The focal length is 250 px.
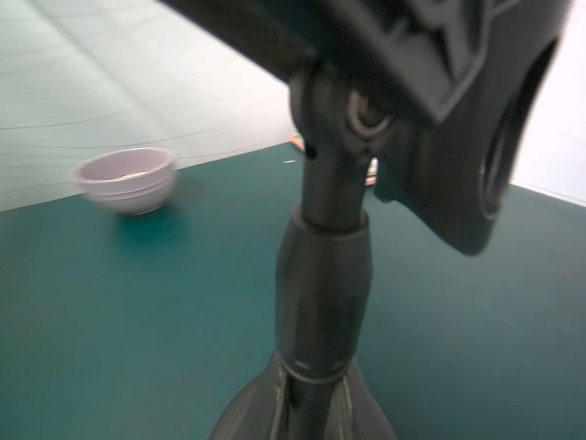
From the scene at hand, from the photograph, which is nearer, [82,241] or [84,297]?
[84,297]

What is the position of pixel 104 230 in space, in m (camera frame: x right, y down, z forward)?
(-0.255, 0.013, 0.347)

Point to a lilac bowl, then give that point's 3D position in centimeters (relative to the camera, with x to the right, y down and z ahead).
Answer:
(126, 179), at (-21.3, -4.8, 32.6)

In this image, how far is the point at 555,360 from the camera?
187mm

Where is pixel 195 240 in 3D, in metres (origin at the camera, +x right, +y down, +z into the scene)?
(-0.125, 0.024, 0.324)

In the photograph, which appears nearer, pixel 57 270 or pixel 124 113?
pixel 57 270

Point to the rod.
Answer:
(322, 289)

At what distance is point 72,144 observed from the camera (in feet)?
1.41

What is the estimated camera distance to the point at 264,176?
487mm

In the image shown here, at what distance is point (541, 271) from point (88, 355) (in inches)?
17.71

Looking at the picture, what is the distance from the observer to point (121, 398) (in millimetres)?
180

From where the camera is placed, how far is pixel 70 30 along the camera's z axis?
1.256ft

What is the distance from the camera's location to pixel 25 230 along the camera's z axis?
0.35 meters

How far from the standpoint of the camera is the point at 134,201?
34.7 centimetres

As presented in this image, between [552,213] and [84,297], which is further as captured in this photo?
[552,213]

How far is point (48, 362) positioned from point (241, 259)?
0.17 meters

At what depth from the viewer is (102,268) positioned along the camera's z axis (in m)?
0.29

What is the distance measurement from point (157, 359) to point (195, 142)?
1.449 ft

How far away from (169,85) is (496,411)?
0.61m
